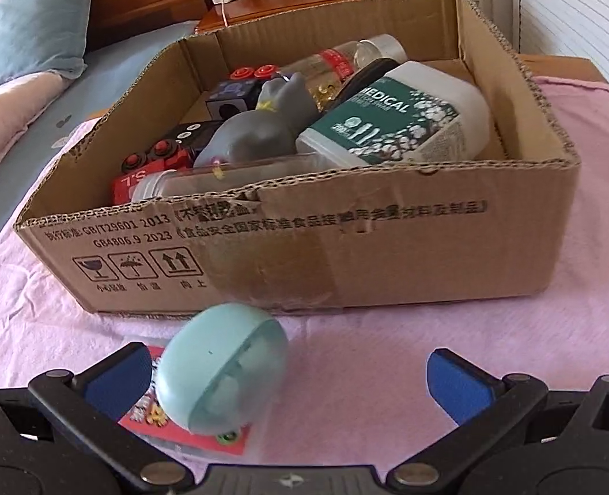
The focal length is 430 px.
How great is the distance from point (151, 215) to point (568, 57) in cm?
40.0

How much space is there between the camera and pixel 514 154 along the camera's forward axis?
20.5cm

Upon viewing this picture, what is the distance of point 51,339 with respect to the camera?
0.226m

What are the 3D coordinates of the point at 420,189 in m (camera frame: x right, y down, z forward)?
(0.038, -0.019, 0.138)

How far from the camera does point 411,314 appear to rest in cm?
18.9

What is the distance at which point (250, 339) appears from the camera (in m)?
0.163

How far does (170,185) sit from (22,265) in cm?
18.7

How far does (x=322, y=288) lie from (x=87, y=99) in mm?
765

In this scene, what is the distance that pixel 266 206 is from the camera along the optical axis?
0.496 ft

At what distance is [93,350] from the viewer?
21.6cm

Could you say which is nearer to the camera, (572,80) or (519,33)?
(572,80)

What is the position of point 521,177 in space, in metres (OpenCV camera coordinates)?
(0.072, -0.023, 0.128)

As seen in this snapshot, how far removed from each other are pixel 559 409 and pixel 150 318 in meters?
0.200

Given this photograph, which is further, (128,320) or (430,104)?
(128,320)

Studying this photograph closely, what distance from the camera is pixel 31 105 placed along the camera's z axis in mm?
718

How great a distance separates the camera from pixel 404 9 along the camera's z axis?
11.91 inches

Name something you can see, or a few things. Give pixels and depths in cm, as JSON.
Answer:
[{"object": "red printed card", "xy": [144, 416], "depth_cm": 17.0}]

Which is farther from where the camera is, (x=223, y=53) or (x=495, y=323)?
(x=223, y=53)
